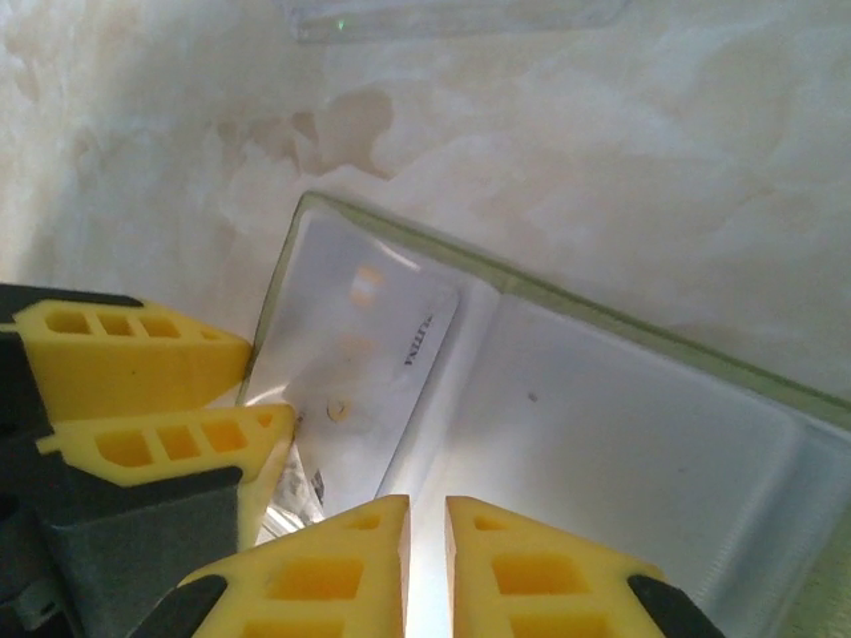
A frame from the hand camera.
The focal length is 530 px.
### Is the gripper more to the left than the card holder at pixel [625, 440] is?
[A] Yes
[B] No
A

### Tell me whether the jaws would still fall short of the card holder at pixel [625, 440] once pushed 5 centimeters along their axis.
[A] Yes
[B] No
B

